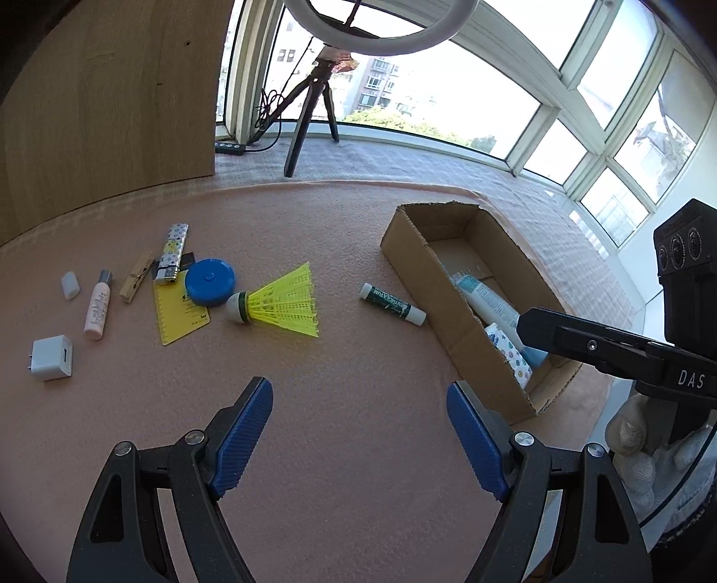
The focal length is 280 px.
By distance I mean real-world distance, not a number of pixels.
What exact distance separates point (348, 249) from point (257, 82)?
0.34 metres

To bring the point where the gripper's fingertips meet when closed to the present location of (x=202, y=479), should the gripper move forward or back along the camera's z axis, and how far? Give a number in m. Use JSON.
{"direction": "back", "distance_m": 0.076}

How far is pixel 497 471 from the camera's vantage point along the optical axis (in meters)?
0.06

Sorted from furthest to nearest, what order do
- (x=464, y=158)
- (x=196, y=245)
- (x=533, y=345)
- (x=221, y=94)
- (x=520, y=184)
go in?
(x=520, y=184), (x=464, y=158), (x=221, y=94), (x=196, y=245), (x=533, y=345)

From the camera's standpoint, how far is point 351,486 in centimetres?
17.9

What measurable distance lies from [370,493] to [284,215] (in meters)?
0.31

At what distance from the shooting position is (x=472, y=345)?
0.24 m

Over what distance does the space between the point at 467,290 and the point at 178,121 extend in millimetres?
434

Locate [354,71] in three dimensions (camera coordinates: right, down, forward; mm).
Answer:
(-12, -483, 417)

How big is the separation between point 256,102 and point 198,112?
130 millimetres

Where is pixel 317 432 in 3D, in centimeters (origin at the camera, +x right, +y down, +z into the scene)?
(-3.3, 9.8, 19.7)

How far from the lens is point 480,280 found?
0.36 metres

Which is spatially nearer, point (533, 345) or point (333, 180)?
point (533, 345)

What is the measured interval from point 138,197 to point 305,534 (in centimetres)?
43.4

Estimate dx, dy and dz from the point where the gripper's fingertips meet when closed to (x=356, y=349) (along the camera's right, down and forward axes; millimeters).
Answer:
(-3, 4, 118)

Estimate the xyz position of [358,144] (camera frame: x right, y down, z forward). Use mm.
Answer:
(-3, -344, 515)

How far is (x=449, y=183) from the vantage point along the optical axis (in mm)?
536

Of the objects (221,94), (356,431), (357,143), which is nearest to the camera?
(356,431)

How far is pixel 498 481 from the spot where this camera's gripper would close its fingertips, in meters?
0.08

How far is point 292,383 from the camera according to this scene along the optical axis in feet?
0.70

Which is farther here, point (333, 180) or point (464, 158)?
point (464, 158)

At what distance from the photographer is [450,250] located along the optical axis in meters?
0.37

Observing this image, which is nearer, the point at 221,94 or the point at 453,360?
the point at 453,360

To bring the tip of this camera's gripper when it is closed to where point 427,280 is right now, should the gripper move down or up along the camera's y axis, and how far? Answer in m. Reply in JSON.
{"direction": "up", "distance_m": 0.060}

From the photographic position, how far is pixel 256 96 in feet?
1.10

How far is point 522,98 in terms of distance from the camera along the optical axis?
574mm

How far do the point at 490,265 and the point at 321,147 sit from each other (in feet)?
1.22
